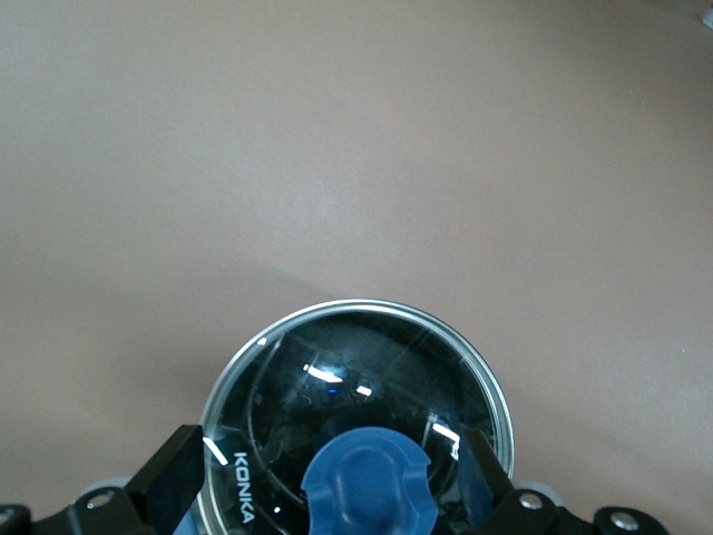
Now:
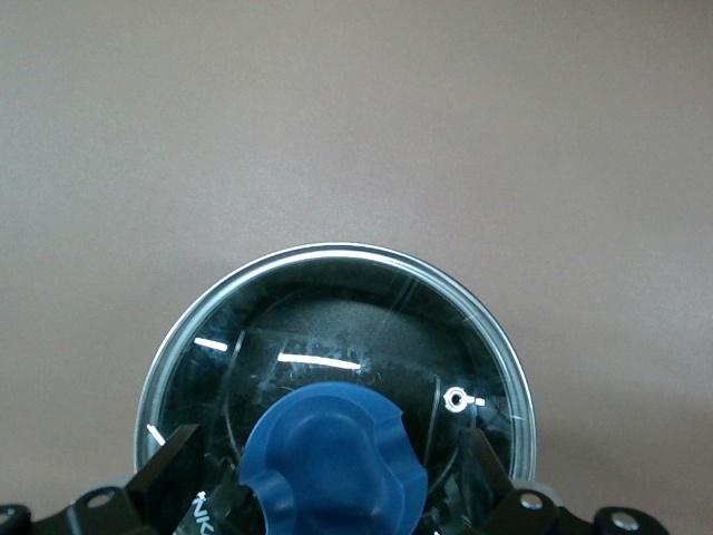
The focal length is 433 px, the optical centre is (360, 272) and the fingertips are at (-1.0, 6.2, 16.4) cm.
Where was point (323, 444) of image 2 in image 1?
[364, 471]
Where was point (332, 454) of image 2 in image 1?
[369, 480]
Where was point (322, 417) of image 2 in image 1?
[366, 451]
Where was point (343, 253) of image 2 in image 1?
[387, 310]
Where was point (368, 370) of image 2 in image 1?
[381, 397]
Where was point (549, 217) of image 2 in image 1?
[552, 302]
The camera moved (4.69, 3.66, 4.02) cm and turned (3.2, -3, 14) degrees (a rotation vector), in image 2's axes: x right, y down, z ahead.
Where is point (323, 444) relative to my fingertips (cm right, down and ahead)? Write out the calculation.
Same point in image 1: (364, 471)
Lens distortion: small
Corrected for the turn = (364, 471) rotated by (-3.2, 3, -14) degrees = (440, 492)
Parallax in x = 440 - 323 = 117 px
Pixels from centre = 440 - 360 = 80 px
Depth = (focal length × move right - pixels from centre × move ahead) / parallax = (433 × 4.69 - 80 × 4.02) / 117 = (2030.77 - 321.6) / 117 = 1709.17 / 117 = 14.6 cm
Right of the camera = (x - centre x) × depth / focal length = (323 - 360) × 14.6 / 433 = -1.2 cm
Down from the camera = (y - centre y) × depth / focal length = (444 - 272) × 14.6 / 433 = 5.8 cm
Offset = (right, down, depth) - fingertips = (-1.2, 5.8, 14.6) - (-1.0, 6.2, 16.4) = (-0.2, -0.4, -1.8) cm
If I closed now, would that point be between the fingertips? yes
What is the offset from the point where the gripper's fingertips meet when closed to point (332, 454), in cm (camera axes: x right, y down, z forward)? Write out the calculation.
Same point in image 1: (369, 480)
Lens distortion: small
Corrected for the turn = (369, 480) rotated by (-3.2, 3, -14) degrees = (447, 500)
Parallax in x = 447 - 332 = 115 px
Pixels from centre = 447 - 360 = 87 px
Depth = (focal length × move right - pixels from centre × move ahead) / parallax = (433 × 4.69 - 87 × 4.02) / 115 = (2030.77 - 349.74) / 115 = 1681.03 / 115 = 14.6 cm
Right of the camera = (x - centre x) × depth / focal length = (332 - 360) × 14.6 / 433 = -0.9 cm
Down from the camera = (y - centre y) × depth / focal length = (454 - 272) × 14.6 / 433 = 6.1 cm
Offset = (right, down, depth) - fingertips = (-0.9, 6.1, 14.6) - (-1.0, 6.2, 16.4) = (0.1, -0.1, -1.8) cm
If I closed now, would that point be between the fingertips? yes
